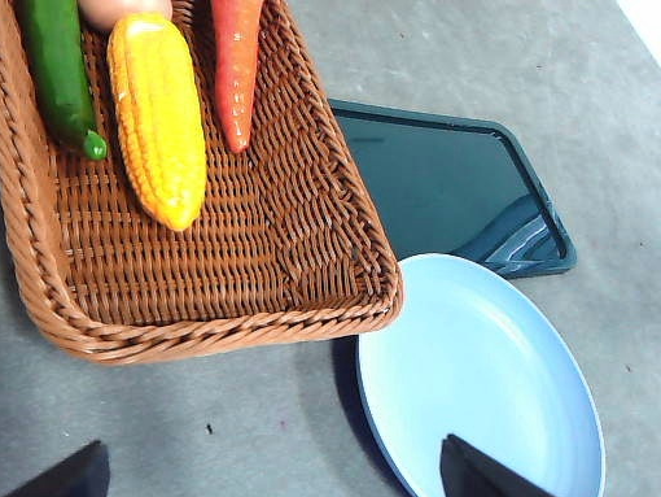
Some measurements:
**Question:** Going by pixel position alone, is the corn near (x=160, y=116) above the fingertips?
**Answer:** Yes

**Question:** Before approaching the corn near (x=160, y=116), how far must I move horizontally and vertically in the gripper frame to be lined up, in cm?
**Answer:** 6.2 cm left and 5.9 cm up

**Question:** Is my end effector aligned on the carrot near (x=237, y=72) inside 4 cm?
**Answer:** No

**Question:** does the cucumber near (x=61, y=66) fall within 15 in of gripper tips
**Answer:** Yes

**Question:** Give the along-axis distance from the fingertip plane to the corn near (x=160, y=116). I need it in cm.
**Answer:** About 21.7 cm

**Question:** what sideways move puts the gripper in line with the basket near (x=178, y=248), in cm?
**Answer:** 5.7 cm left

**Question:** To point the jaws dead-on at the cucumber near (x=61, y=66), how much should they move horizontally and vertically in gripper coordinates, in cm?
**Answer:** 11.5 cm left and 8.3 cm up

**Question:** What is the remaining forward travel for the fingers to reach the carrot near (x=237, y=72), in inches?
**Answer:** About 11.7 in

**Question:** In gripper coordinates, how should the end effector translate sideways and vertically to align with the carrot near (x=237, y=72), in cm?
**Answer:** 2.6 cm left and 8.3 cm up

